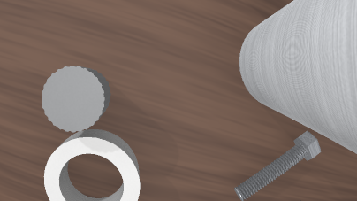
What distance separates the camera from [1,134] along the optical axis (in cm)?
12.5

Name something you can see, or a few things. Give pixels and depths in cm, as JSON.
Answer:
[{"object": "cup", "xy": [340, 62], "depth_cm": 5.5}, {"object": "cap", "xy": [75, 97], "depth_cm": 10.3}, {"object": "bolt", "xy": [280, 166], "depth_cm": 14.2}]

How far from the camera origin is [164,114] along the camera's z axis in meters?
0.140

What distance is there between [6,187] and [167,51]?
12.2cm

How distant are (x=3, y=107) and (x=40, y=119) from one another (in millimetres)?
24

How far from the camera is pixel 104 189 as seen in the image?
0.452 ft

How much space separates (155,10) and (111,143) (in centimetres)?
7.1

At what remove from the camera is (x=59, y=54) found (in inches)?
5.03

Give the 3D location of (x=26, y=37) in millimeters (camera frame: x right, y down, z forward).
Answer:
(-81, -34, 124)

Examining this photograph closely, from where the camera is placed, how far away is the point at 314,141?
0.140 meters

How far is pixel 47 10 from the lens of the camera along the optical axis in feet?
0.408

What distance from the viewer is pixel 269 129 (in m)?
0.151

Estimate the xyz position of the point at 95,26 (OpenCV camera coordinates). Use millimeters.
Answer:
(-43, -38, 130)

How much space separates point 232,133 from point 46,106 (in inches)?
3.87

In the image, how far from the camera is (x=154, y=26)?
135 mm
